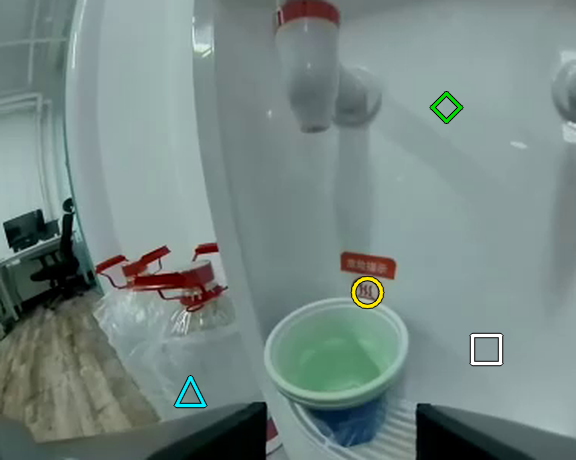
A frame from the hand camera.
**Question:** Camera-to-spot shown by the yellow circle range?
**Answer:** approx. 12.7 cm

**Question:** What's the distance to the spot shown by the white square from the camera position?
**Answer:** approx. 8.4 cm

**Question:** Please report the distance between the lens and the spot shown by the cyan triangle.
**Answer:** approx. 30.6 cm

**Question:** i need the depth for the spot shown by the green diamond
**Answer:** approx. 8.9 cm

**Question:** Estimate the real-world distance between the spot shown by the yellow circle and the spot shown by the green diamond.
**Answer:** approx. 10.7 cm

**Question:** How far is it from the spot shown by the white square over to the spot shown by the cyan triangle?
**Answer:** approx. 40.0 cm

